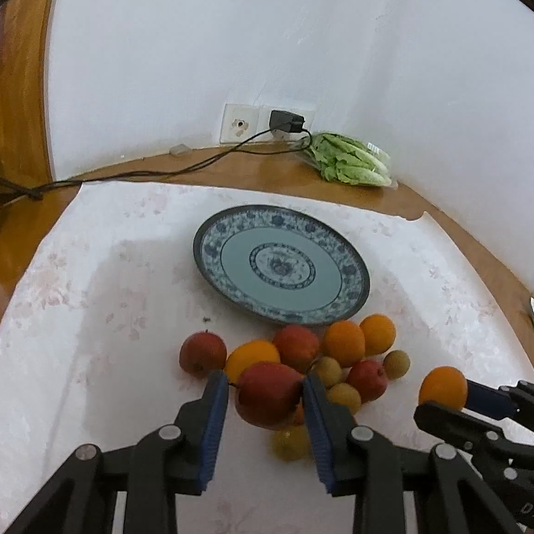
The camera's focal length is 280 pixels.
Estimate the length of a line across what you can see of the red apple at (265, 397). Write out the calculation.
Physical span ≈ 3.0 cm
Endpoints: (259, 427), (274, 362)
Span in the image = √((274 - 259)² + (427 - 362)²) = 67 px
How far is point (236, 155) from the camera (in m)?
0.48
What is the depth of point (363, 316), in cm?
26.1
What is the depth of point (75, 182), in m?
0.32
